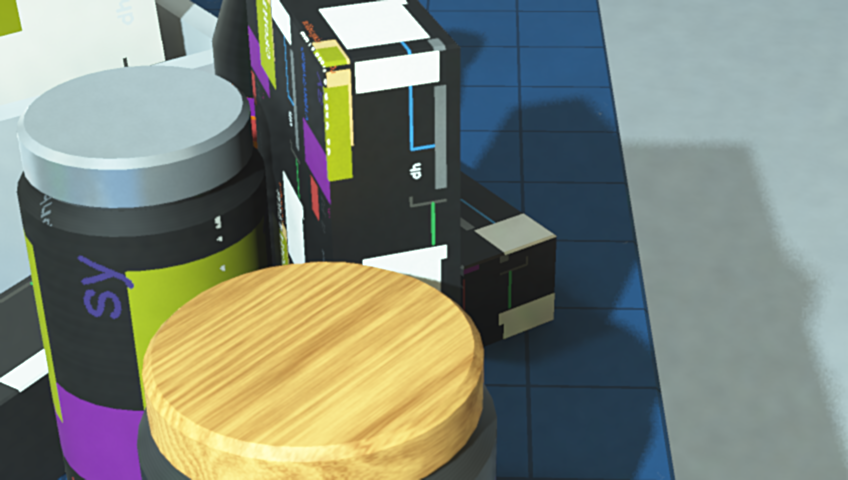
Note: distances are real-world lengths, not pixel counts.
Straight-line distance, point column 103, row 59 to point column 142, row 101: 21.5 cm.
The actual distance between the jar seen at column 130, row 234 and point column 297, row 101 is close to 5.6 cm.
The actual distance between point column 602, row 298 and point column 349, row 251 is close to 24.2 cm.
The distance between the lens and the jar seen at column 130, row 234 is 37.3 cm.
Point column 150, row 127 and point column 4, row 332 sit about 13.6 cm from each other.
